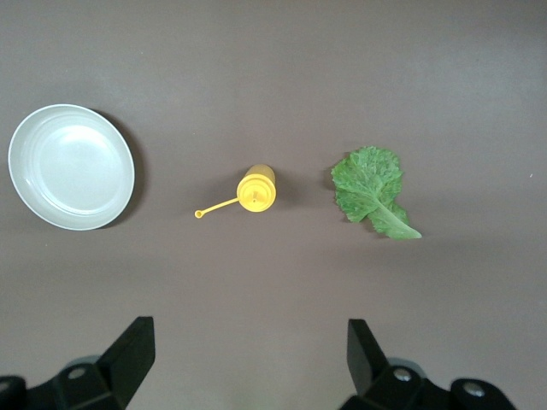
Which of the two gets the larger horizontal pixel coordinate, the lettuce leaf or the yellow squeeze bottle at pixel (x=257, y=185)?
the lettuce leaf
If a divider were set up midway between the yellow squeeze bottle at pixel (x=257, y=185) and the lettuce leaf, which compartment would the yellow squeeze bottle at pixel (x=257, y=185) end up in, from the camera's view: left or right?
left
